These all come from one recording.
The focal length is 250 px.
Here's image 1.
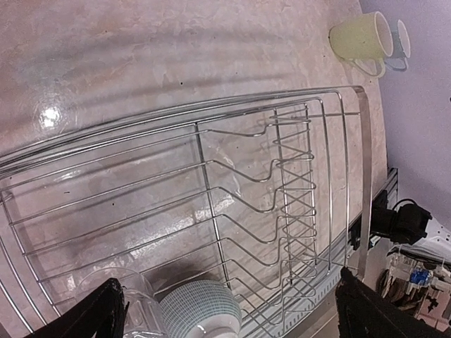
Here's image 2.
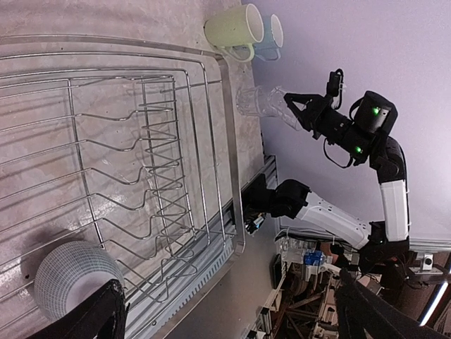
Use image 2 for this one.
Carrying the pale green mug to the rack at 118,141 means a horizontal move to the left in the frame.
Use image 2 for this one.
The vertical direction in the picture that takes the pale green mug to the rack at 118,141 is down.
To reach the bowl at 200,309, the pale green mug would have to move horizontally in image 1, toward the left.
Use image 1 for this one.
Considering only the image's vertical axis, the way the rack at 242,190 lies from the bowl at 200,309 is up.
